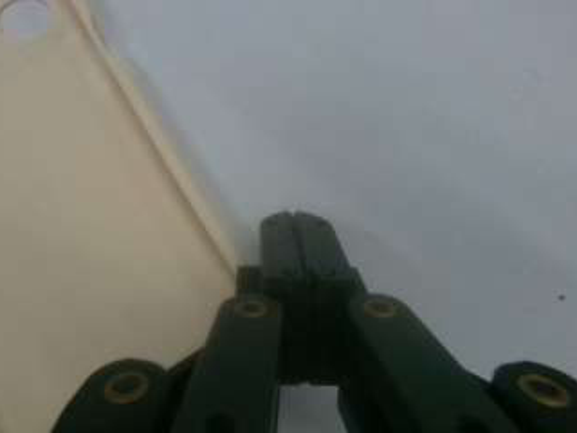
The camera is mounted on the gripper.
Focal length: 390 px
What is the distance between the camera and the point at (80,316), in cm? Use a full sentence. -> Measured from the camera, the point at (80,316) is 10.0 cm away.
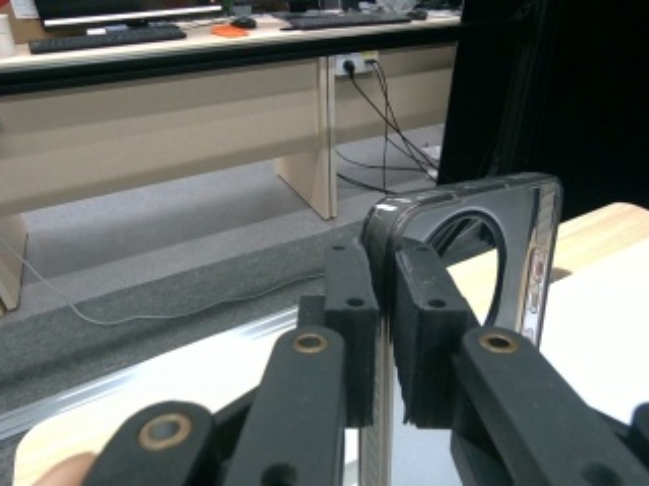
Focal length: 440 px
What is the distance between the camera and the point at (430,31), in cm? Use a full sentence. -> Measured from the camera, the point at (430,31) is 119.5 cm away.
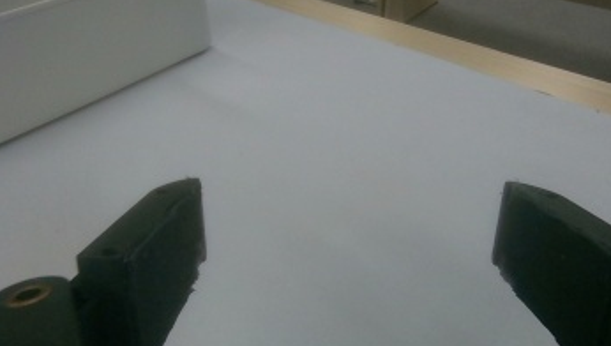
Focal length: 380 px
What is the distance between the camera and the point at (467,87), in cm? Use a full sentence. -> Measured from the camera, the point at (467,87) is 35.2 cm away.
